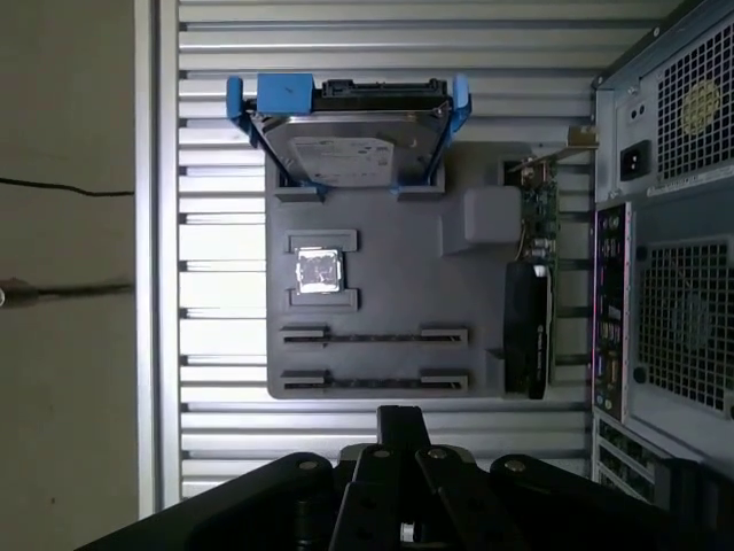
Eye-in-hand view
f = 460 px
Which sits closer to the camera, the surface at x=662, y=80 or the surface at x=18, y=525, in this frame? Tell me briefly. The surface at x=662, y=80 is closer.
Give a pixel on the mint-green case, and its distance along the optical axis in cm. I can't see the mint-green case here.
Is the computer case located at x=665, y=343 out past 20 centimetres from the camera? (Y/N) Y
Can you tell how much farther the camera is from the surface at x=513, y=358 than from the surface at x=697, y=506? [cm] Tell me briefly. The surface at x=513, y=358 is 8.9 centimetres farther back.
